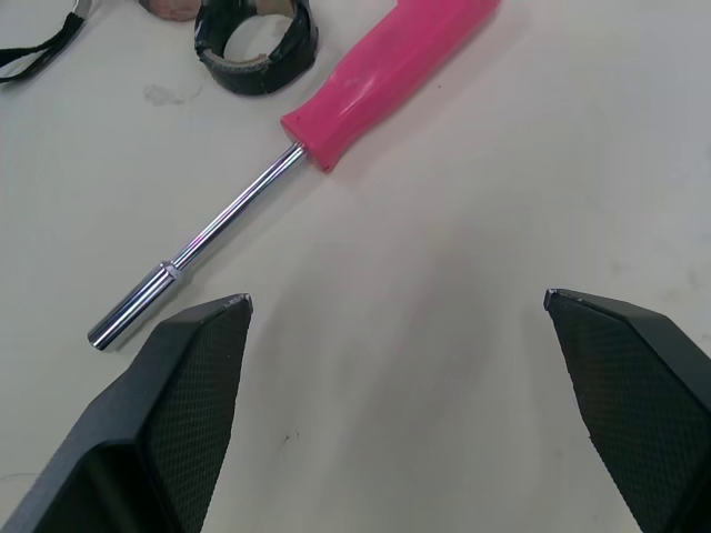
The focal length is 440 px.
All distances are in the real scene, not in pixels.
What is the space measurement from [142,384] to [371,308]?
8.1 cm

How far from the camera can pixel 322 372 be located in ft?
0.426

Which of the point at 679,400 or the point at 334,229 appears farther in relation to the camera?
the point at 334,229

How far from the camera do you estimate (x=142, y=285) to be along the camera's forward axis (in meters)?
0.138

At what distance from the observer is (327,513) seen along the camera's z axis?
0.117m

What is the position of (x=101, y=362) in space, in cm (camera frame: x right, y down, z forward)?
(-8.4, 3.1, 14.2)

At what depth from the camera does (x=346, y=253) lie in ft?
0.466

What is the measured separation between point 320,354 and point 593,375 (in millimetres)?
75

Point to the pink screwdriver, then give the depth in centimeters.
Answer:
[378,78], 14.3 centimeters

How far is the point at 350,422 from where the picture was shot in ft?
0.409

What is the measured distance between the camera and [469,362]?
125 mm

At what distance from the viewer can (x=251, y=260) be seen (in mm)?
146

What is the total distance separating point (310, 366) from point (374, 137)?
8.2 cm

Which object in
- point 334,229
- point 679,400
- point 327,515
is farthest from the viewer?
point 334,229

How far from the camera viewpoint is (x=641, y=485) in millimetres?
69

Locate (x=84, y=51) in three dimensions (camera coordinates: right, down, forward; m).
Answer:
(-0.119, -0.094, 0.187)

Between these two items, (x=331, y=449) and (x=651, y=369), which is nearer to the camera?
(x=651, y=369)

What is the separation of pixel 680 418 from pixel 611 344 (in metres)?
0.018
